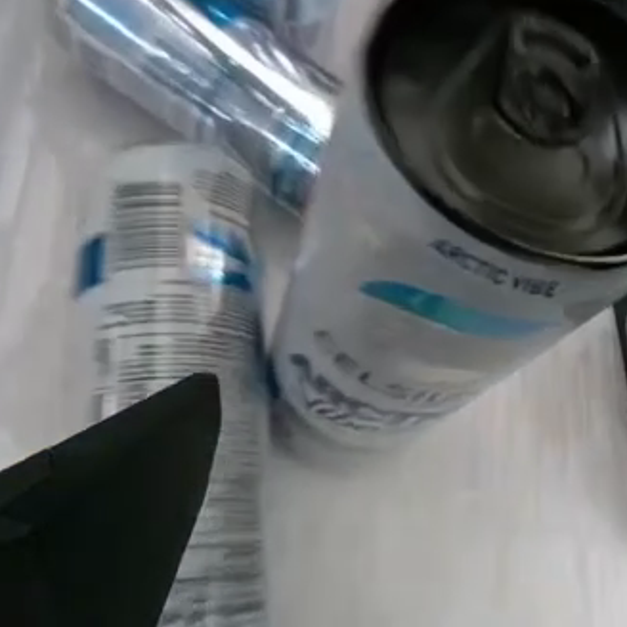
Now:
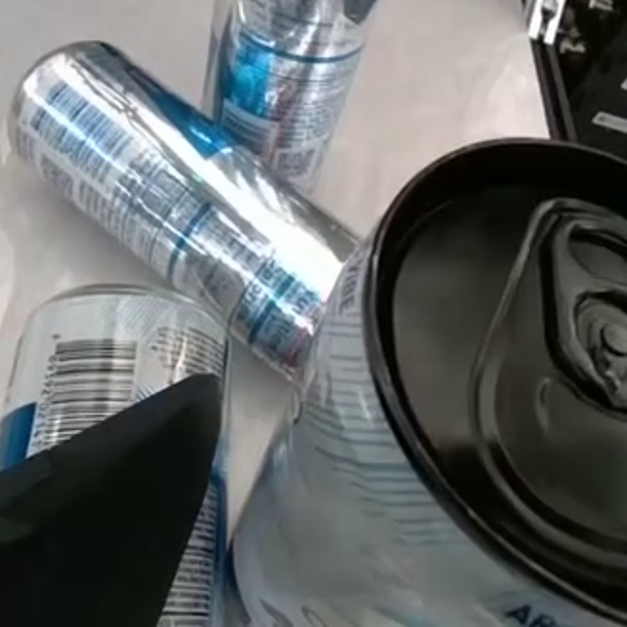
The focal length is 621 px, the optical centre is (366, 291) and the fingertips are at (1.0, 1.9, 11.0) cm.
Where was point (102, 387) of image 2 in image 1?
[154, 216]
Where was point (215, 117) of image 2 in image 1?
out of view
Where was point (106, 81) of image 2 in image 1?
out of view
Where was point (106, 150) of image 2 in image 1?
[132, 29]
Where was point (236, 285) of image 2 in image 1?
[257, 143]
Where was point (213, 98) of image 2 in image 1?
out of view
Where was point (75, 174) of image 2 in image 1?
[109, 54]
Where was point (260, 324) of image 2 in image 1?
[280, 174]
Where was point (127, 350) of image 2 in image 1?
[171, 188]
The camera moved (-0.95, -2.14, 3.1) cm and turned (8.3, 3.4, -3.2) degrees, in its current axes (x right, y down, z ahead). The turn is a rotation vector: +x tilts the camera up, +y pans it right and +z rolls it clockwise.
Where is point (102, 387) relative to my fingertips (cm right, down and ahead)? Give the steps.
In image 1: (154, 216)
Lens distortion: small
Corrected for the turn = (154, 216) rotated by (-8.3, -3.4, 3.2) degrees = (116, 293)
Parallax in y = 293 - 387 = -94 px
Pixels from centre = 293 - 291 = 2 px
Depth = (focal length * move down - pixels from centre * move ahead) / parallax = (621 * (-2.14) - 2 * 3.1) / (-94) = (-1328.94 - 6.2) / (-94) = -1335.14 / (-94) = 14.2 cm
Right of the camera = (x - centre x) * depth / focal length = (102 - 366) * 14.2 / 621 = -6.0 cm
Down from the camera = (y - centre y) * depth / focal length = (387 - 291) * 14.2 / 621 = 2.2 cm
From the fingertips = (right, down, depth) - fingertips = (-6.0, 2.2, 14.2) - (1.0, 1.9, 11.0) = (-7.0, 0.3, 3.2) cm
Between the fingers? no
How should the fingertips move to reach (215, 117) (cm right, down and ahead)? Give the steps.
In image 1: out of view, so can't triangulate
Estimated depth: about 23.2 cm
Right of the camera = (x - centre x) * depth / focal length = (215 - 366) * 23.2 / 621 = -5.6 cm
Down from the camera = (y - centre y) * depth / focal length = (117 - 291) * 23.2 / 621 = -6.5 cm
From the fingertips = (right, down, depth) - fingertips = (-5.6, -6.5, 23.2) - (1.0, 1.9, 11.0) = (-6.6, -8.4, 12.2) cm
Between the fingers? no
